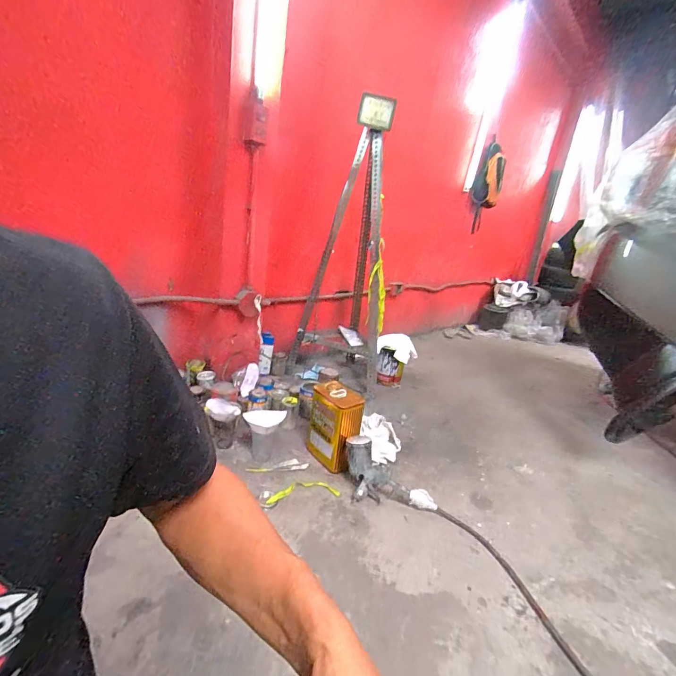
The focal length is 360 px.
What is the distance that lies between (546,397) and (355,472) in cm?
145.9

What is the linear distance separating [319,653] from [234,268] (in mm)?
1358

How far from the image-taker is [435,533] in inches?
39.04

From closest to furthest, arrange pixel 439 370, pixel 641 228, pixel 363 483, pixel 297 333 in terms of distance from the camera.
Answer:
1. pixel 363 483
2. pixel 641 228
3. pixel 297 333
4. pixel 439 370

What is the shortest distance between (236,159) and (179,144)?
185mm

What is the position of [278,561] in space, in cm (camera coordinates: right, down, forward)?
(-4.6, 17.4, 28.3)

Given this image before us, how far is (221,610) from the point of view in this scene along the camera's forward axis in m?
0.74

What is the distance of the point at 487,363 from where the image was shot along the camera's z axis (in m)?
2.46

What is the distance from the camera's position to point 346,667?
0.718ft

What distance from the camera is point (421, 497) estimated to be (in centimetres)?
105.1

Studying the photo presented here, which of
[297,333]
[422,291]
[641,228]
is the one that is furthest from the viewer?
[422,291]

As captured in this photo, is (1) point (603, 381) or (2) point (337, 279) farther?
(1) point (603, 381)

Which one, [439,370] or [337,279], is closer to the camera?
[337,279]

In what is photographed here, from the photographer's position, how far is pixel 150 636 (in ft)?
2.23

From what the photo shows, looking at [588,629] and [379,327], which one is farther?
[379,327]

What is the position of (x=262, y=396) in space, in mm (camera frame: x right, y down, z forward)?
(-275, 215, 1326)

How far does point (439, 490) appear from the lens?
1159 mm

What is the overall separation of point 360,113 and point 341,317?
0.99 metres

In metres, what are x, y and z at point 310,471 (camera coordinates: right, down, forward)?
(-0.088, 0.427, 1.160)

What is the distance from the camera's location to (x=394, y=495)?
1069 mm

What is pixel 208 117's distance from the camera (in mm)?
1133

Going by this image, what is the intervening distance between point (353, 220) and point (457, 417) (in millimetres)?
1054

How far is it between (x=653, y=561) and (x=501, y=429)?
65.0 centimetres
